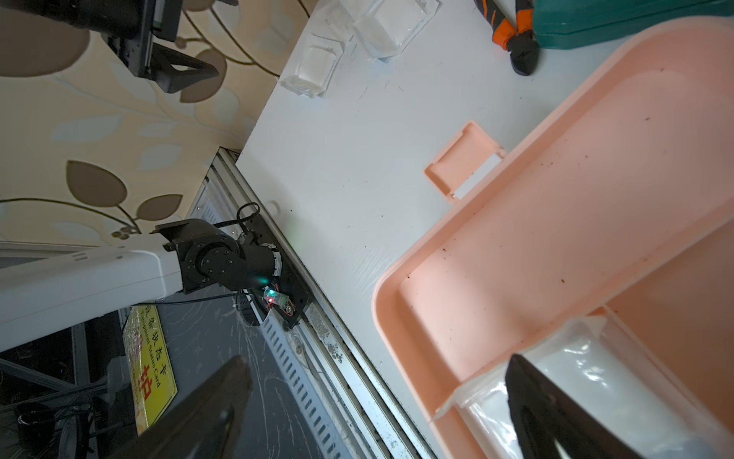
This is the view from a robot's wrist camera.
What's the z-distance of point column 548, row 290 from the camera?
Approx. 14.7 centimeters.
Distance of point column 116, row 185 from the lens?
Approx. 49.5 centimeters.
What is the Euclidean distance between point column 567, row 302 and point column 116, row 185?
Approx. 70.6 centimeters.
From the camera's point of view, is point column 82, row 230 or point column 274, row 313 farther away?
Point column 82, row 230.
